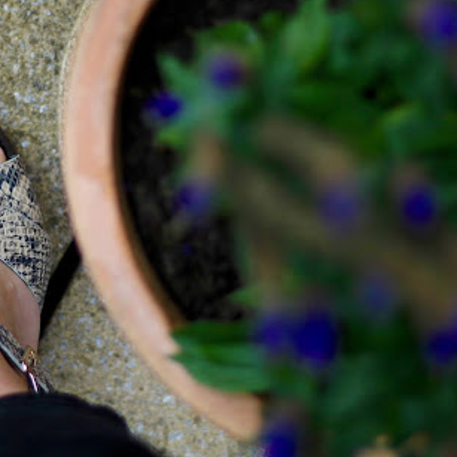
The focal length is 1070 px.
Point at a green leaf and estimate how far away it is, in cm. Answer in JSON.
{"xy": [222, 356], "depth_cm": 41.7}
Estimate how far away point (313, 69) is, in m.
0.384
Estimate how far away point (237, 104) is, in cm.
33.5
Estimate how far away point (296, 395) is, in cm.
35.7
